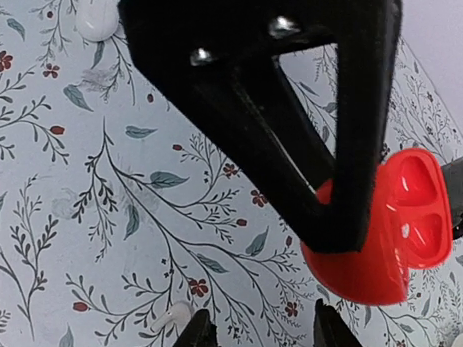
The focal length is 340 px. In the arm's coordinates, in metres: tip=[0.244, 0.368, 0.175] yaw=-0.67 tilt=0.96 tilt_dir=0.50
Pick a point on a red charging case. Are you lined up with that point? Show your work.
Red charging case: pixel (411, 224)
Going straight down, the gripper lands at: (154, 299)
Error right in the image ≈ 0.044 m
Error up in the image ≈ 0.028 m
Image right, in the arm's axes = (cos(yaw), sin(yaw)) = (cos(-0.67), sin(-0.67)) = (0.784, -0.621)
Image up, in the arm's axes = (-sin(yaw), cos(yaw)) = (0.621, 0.784)
Move = error right · image right + error up · image up = 0.044 · (0.784, -0.621) + 0.028 · (0.621, 0.784) = (0.052, -0.005) m
Goal = tip + move = (0.244, 0.368) + (0.052, -0.005) = (0.296, 0.363) m
Length of the move = √(0.052² + (-0.005)²) = 0.052 m
Lined up (within 0.02 m)? 0.052 ≥ 0.02, so no
